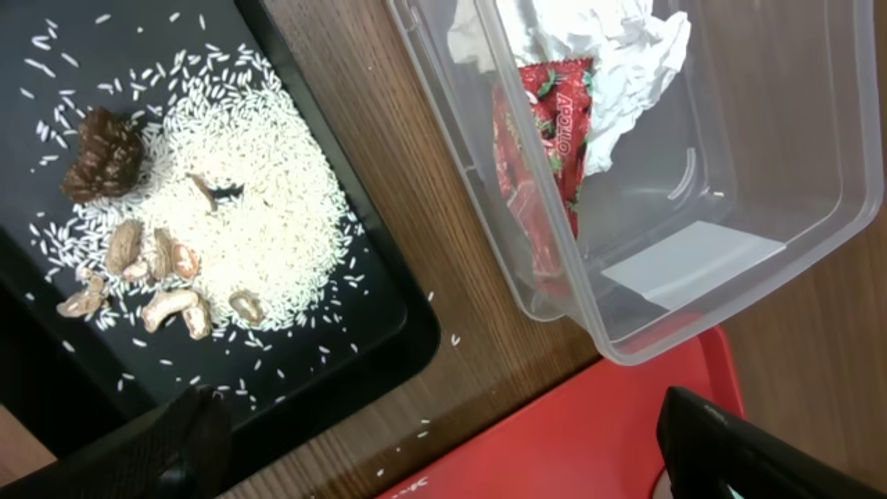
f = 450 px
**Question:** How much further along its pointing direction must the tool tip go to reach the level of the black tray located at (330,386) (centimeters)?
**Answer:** 13.9 centimeters.

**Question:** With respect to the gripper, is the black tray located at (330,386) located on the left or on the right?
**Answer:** Left.

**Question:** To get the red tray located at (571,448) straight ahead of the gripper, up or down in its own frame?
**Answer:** Down.

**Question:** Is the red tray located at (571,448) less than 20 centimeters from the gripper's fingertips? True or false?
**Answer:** False.

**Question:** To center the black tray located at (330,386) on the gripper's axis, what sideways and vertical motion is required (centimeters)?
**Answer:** Left: 7.0 centimeters and down: 12.2 centimeters.

